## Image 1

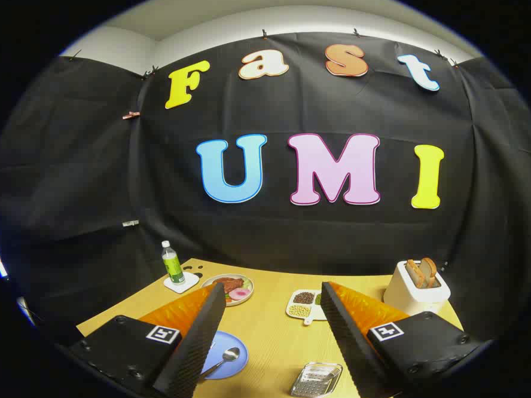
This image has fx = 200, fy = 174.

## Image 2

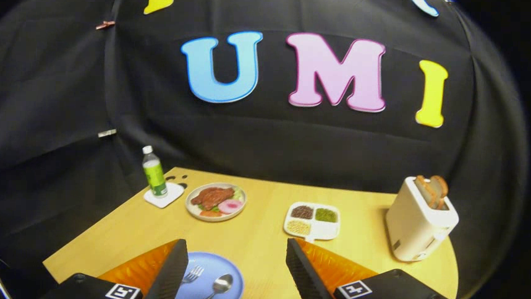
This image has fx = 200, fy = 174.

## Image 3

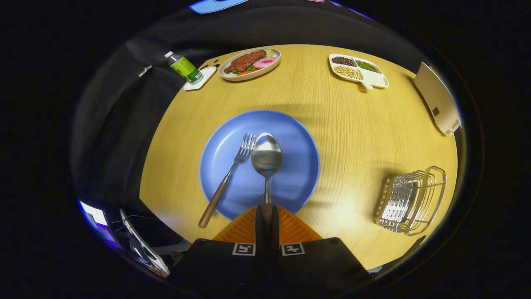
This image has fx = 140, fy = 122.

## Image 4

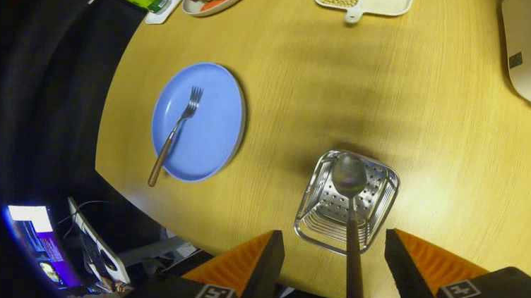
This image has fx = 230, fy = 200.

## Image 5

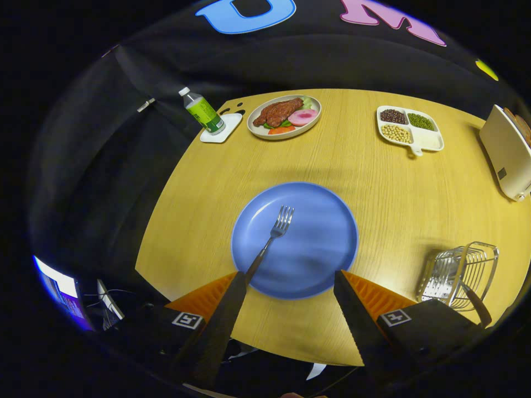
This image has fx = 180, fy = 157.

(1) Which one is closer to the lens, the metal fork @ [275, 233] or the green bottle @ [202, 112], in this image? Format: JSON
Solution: {"value": "metal fork"}
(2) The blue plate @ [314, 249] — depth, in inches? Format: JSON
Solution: {"value_in": 10.2}
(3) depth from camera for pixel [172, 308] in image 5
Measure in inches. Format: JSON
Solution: {"value_in": 2.9}
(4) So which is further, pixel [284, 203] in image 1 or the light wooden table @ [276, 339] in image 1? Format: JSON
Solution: {"value": "pixel [284, 203] in image 1"}
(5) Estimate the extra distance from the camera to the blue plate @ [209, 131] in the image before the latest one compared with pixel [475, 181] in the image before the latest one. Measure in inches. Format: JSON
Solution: {"value_in": 6.7}
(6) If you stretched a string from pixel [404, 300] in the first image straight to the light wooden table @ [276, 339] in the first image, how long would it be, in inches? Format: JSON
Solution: {"value_in": 14.0}
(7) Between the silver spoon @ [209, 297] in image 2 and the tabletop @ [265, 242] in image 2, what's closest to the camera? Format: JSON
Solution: {"value": "silver spoon"}
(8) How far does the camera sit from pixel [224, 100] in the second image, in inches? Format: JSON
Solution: {"value_in": 30.4}
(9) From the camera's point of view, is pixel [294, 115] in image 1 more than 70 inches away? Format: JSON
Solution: {"value": false}
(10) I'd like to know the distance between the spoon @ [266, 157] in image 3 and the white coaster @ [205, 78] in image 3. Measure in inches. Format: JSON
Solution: {"value_in": 17.9}
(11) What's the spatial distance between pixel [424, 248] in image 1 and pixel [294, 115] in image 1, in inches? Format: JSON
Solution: {"value_in": 34.1}
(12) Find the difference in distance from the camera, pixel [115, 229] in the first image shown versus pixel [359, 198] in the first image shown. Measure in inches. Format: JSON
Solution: {"value_in": 5.1}
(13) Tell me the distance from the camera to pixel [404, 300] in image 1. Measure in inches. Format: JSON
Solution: {"value_in": 12.7}
